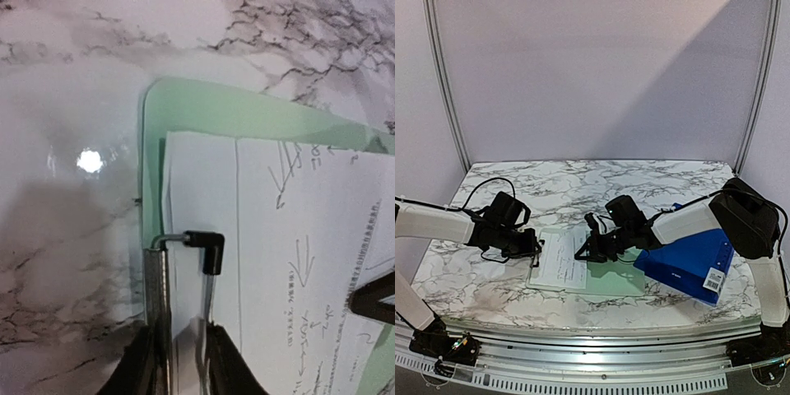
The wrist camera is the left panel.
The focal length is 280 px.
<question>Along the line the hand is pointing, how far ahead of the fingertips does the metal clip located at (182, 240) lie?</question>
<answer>Around 0.022 m to go.</answer>
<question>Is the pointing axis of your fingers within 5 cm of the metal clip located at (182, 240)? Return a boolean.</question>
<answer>true</answer>
